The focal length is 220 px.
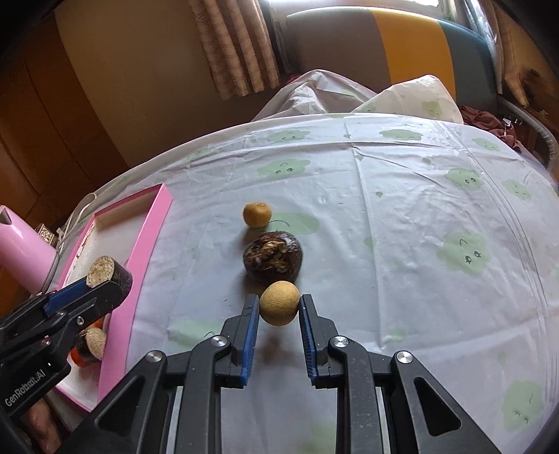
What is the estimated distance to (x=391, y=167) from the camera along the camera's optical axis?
216 mm

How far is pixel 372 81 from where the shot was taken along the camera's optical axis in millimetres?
648

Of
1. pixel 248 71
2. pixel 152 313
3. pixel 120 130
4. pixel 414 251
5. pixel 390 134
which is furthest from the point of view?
pixel 120 130

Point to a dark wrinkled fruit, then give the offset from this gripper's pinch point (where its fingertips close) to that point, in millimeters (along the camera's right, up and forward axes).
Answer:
(273,256), offset (-4, 28, 25)

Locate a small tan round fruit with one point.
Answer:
[280, 301]

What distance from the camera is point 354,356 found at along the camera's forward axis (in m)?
0.068

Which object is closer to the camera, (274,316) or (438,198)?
(274,316)

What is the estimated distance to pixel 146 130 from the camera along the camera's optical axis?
1135 millimetres

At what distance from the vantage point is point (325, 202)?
0.677 ft

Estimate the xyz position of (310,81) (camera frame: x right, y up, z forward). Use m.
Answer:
(0.101, 0.515, 0.531)

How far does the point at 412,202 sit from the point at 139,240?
0.945 ft

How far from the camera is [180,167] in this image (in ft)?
1.100

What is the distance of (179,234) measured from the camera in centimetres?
23.2

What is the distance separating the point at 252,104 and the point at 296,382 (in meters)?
1.232

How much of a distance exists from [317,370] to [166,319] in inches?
5.96

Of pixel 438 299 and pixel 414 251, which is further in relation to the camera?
pixel 414 251

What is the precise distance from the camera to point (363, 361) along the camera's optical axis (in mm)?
64

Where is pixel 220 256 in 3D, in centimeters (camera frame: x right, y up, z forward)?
(-5.4, -1.2, 19.6)

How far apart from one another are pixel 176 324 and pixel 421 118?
47.8 centimetres
